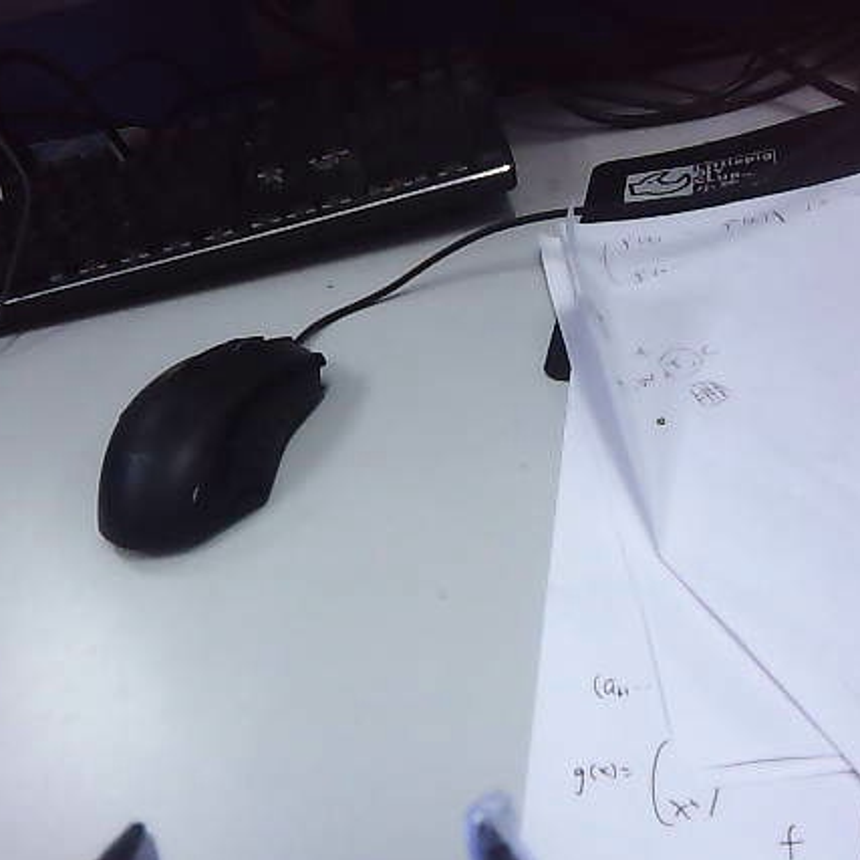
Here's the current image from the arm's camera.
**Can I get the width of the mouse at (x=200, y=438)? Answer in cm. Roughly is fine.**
6 centimetres

